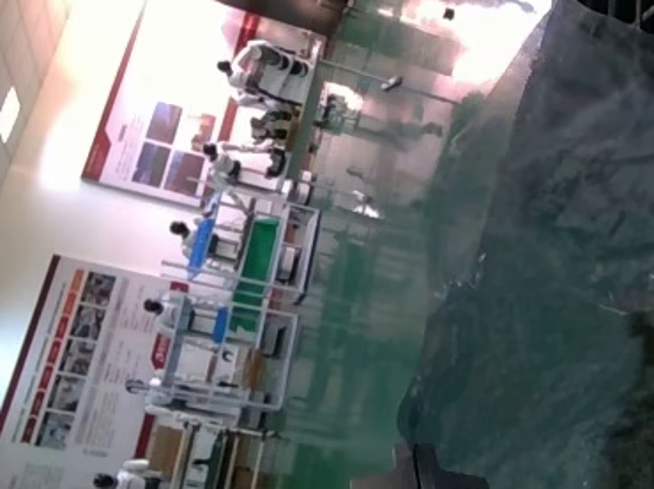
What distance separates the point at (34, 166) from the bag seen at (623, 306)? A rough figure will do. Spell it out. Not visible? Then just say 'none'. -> seven hundred eighty-three centimetres
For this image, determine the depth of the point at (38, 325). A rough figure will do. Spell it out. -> six hundred ninety-one centimetres
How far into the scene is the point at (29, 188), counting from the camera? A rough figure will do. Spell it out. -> seven hundred twenty-eight centimetres
